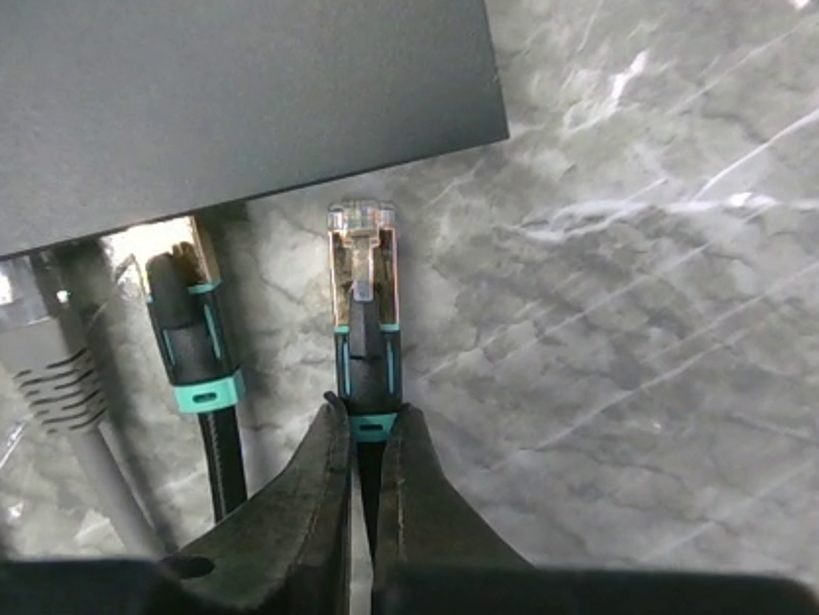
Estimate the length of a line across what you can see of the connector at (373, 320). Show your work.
Actual size ≈ 1.1 cm
Endpoints: (334, 322), (399, 319)
Size in pixels = sqrt((399 - 334)^2 + (322 - 319)^2) = 65 px
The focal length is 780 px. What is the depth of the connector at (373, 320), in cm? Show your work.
Depth = focal length * actual size / size in pixels = 780 * 1.1 / 65 = 13.2 cm
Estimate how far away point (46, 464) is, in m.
0.155
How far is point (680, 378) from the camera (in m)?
0.150
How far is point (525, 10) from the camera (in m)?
0.133
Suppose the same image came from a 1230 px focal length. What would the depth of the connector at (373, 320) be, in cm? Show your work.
Depth = focal length * actual size / size in pixels = 1230 * 1.1 / 65 = 20.8 cm
